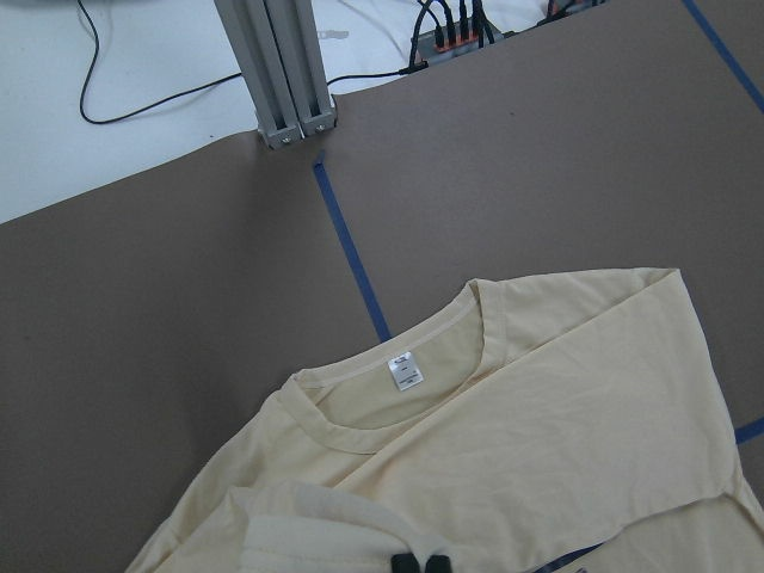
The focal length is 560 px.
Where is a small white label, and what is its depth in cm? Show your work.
Location: (404, 370)
Edges: (398, 357), (412, 386)
Span in pixels = sqrt((412 - 398)^2 + (386 - 357)^2) = 32 px
Physical span: about 2.5 cm
Distance from the camera = focal length * physical span / span in pixels = 560 * 2.5 / 32 = 43.8 cm
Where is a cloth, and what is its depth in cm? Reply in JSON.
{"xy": [564, 426], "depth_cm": 42.1}
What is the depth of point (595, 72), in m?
0.52
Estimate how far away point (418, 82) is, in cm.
52.4
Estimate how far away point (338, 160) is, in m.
0.50
